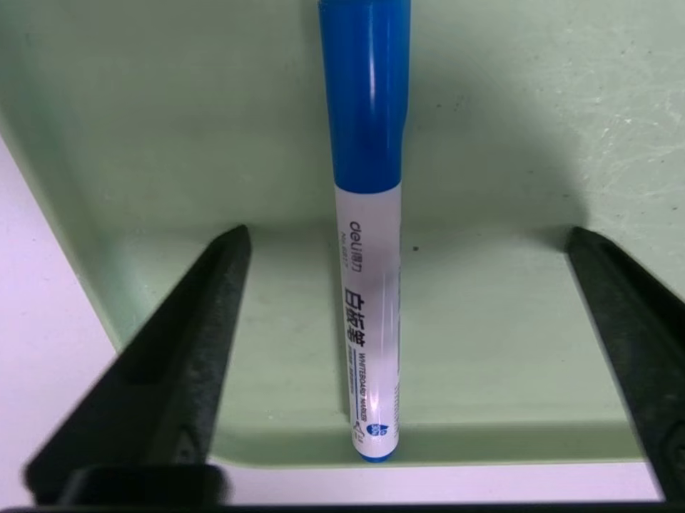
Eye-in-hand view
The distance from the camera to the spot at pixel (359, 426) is 15 centimetres.
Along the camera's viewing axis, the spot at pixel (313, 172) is 11 centimetres out.
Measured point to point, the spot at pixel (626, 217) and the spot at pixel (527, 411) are 8 centimetres apart.
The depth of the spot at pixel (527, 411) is 16 centimetres.
